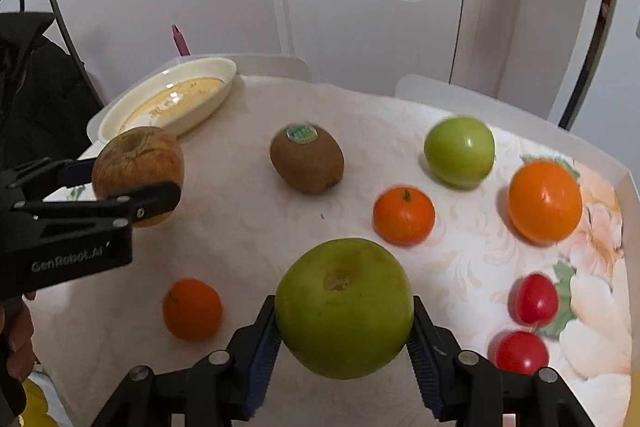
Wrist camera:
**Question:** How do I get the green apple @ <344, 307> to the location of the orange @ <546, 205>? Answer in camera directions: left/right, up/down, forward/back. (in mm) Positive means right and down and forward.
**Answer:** (131, -38, 66)

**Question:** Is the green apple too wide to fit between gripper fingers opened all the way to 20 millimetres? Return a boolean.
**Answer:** true

